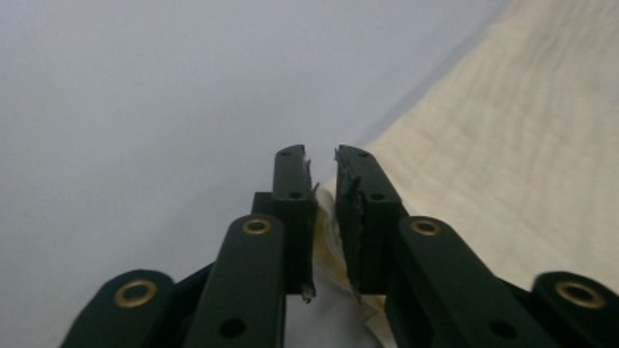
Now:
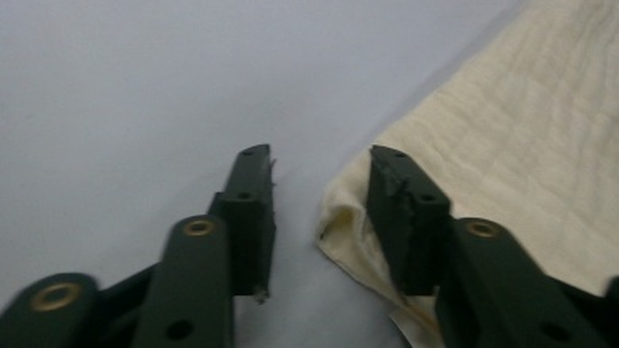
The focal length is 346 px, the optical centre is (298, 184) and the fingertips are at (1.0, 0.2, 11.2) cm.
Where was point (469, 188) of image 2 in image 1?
[434, 200]
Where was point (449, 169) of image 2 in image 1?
[417, 183]
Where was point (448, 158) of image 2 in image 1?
[416, 173]
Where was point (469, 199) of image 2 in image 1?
[434, 210]
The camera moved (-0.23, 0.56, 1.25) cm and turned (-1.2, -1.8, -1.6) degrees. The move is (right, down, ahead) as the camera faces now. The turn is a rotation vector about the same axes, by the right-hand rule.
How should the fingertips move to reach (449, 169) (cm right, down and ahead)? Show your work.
Match in image 1: (417, 183)
Lens distortion: small
Without the rotation = (417, 183) rotated by (1.2, 1.8, 1.6) degrees = (429, 179)
Parallax in x = 429 - 449 = -20 px
Pixels from centre = 429 - 298 = 131 px
Depth = (focal length · move right - pixels from centre · move ahead) / parallax = (346 · (-0.23) - 131 · 1.25) / (-20) = (-79.58 - 163.75) / (-20) = -243.33 / (-20) = 12.2 cm
Right of the camera = (x - centre x) · depth / focal length = (449 - 298) · 12.2 / 346 = 5.3 cm
Down from the camera = (y - centre y) · depth / focal length = (169 - 184) · 12.2 / 346 = -0.5 cm
From the fingertips = (right, down, depth) - fingertips = (5.3, -0.5, 12.2) - (1.0, 0.2, 11.2) = (4.3, -0.7, 1.0) cm
Is that point where the fingertips would close? maybe
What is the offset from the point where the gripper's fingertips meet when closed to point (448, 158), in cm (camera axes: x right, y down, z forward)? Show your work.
Match in image 1: (416, 173)
Lens distortion: small
Without the rotation = (416, 173) rotated by (1.2, 1.8, 1.6) degrees = (429, 169)
Parallax in x = 429 - 448 = -19 px
Pixels from centre = 429 - 298 = 131 px
Depth = (focal length · move right - pixels from centre · move ahead) / parallax = (346 · (-0.23) - 131 · 1.25) / (-19) = (-79.58 - 163.75) / (-19) = -243.33 / (-19) = 12.8 cm
Right of the camera = (x - centre x) · depth / focal length = (448 - 298) · 12.8 / 346 = 5.5 cm
Down from the camera = (y - centre y) · depth / focal length = (158 - 184) · 12.8 / 346 = -1.0 cm
From the fingertips = (right, down, depth) - fingertips = (5.5, -1.0, 12.8) - (1.0, 0.2, 11.2) = (4.5, -1.2, 1.6) cm
Is that point where the fingertips would close? no
